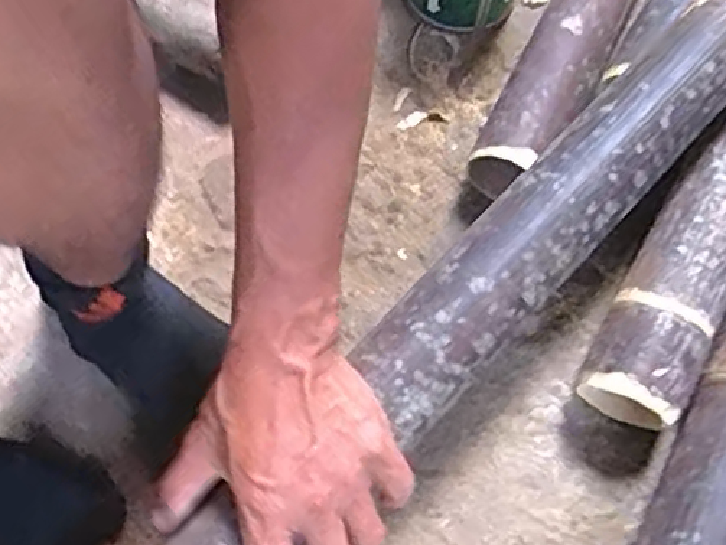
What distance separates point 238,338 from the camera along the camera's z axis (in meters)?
0.425

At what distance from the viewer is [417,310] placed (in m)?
0.492

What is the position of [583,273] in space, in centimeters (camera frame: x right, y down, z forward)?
(16.5, 0.0, 61.8)

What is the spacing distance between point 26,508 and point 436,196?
38.2 cm

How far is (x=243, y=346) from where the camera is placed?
0.425 metres

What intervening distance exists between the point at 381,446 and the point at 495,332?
0.107 metres

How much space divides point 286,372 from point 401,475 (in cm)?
9.1

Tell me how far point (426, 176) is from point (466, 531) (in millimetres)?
274

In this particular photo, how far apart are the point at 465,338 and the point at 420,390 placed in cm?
4.2

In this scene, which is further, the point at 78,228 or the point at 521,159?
the point at 521,159

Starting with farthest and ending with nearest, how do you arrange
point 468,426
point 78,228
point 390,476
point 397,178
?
1. point 397,178
2. point 468,426
3. point 390,476
4. point 78,228

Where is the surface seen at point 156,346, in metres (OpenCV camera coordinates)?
(-0.142, 0.051, 0.545)

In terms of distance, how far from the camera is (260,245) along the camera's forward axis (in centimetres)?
40.8

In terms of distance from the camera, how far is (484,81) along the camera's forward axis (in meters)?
0.702

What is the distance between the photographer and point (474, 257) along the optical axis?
50.3cm

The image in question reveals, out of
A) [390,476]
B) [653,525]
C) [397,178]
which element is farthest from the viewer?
[397,178]

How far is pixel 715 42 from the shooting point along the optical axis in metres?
0.558

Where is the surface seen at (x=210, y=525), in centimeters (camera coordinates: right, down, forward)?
(-8.5, 14.1, 44.6)

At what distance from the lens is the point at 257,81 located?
0.375 meters

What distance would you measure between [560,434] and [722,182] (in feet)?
0.694

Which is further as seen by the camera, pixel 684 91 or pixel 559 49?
pixel 559 49

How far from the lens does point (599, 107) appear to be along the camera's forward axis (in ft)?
1.793

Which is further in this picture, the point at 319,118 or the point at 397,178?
the point at 397,178
